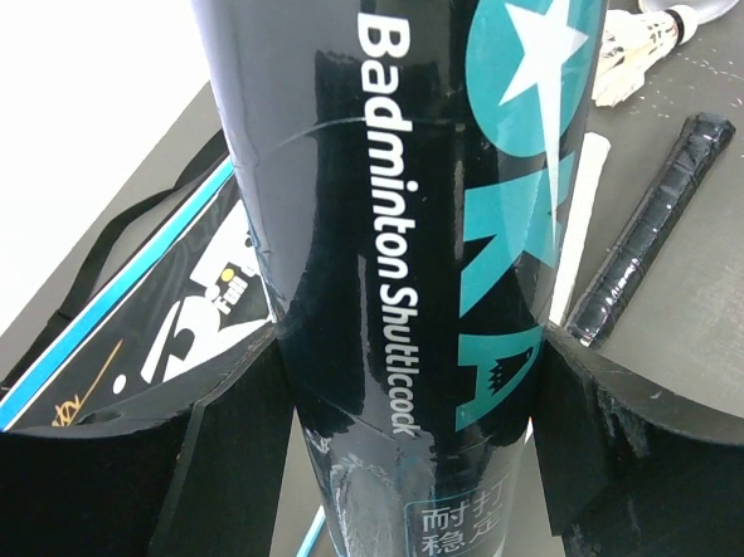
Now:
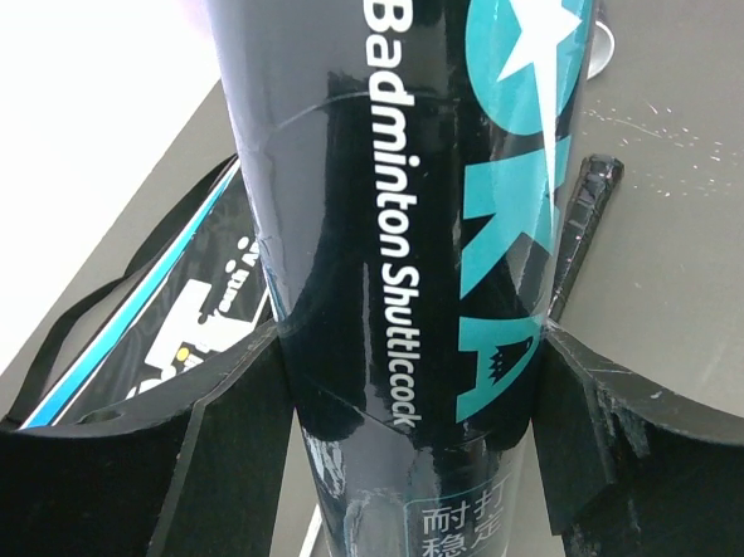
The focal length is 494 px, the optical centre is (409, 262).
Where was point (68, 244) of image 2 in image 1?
[121, 148]
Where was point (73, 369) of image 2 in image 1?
[121, 274]
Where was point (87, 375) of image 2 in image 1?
[133, 282]
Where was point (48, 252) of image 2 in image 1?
[102, 154]
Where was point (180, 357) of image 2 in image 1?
[225, 278]
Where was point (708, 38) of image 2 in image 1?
out of view
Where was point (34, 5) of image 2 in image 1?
out of view
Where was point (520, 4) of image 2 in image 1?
moved
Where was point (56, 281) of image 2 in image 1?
[108, 184]
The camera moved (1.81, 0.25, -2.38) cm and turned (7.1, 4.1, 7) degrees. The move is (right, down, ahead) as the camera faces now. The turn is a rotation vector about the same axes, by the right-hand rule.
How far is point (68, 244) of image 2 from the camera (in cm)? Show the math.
Same point in image 1: (121, 148)
Lens distortion: small
Corrected for the turn = (121, 148) rotated by (-7.1, -4.1, -7) degrees = (68, 246)
Shift in y = 246 - 244 = 2 px, too small to triangulate
Depth ≈ 59.3 cm
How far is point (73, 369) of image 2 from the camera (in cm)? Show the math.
Same point in image 1: (121, 274)
Lens distortion: small
Corrected for the turn = (121, 274) rotated by (-7.1, -4.1, -7) degrees = (74, 377)
Shift in y = 377 - 369 = 8 px, too small to triangulate
Depth ≈ 48.5 cm
